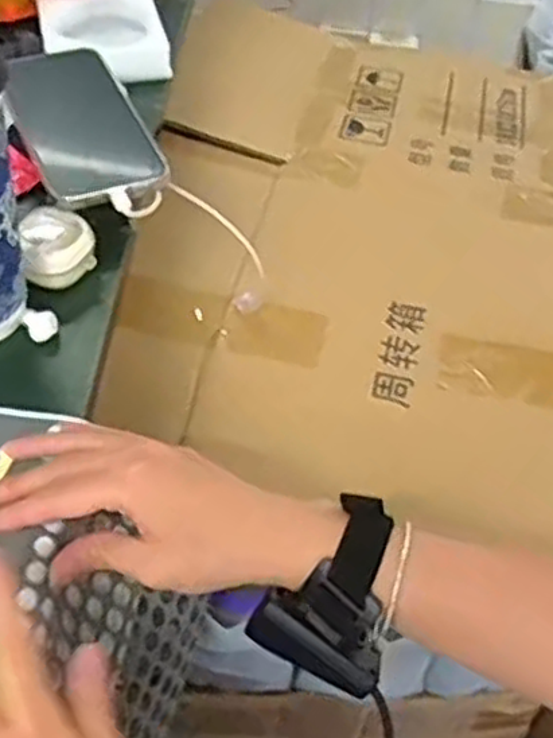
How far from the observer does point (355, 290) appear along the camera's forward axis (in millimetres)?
682

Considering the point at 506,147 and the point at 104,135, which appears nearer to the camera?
the point at 104,135

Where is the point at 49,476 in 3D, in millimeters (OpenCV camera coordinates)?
(-113, 53, 433)

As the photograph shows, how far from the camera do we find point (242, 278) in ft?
2.21

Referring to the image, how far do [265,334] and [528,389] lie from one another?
0.20m

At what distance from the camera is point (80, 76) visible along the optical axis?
0.66 meters

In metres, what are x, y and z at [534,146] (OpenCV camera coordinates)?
(0.252, -0.217, 0.829)

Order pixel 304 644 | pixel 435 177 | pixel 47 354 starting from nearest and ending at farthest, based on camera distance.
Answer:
pixel 304 644, pixel 47 354, pixel 435 177

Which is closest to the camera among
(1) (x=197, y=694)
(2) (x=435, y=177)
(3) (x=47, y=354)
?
(3) (x=47, y=354)

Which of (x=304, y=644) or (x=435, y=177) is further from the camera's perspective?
(x=435, y=177)

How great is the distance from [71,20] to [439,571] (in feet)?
1.82

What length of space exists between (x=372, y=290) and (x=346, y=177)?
0.14m

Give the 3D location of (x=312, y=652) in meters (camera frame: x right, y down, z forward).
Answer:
(0.019, 0.143, 0.446)

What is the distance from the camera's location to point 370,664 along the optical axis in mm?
448

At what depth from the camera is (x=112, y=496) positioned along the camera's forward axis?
1.364 ft

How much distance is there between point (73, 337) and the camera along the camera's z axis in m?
0.52

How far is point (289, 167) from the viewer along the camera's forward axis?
78.1 centimetres

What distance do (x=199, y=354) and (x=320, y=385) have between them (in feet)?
0.31

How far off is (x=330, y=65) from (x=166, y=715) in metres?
0.68

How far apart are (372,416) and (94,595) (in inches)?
9.64

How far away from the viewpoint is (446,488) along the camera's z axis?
0.58m

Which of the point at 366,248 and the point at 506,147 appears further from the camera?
the point at 506,147

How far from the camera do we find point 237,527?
0.42 meters
